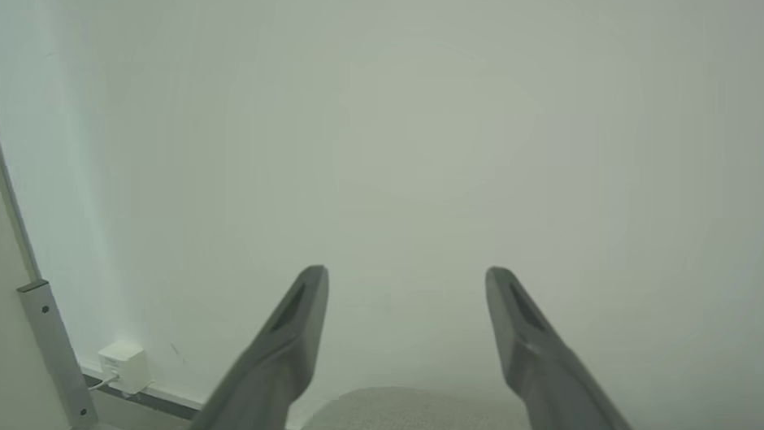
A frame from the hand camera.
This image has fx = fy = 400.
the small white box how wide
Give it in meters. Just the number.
0.09
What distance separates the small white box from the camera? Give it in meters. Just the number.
0.80
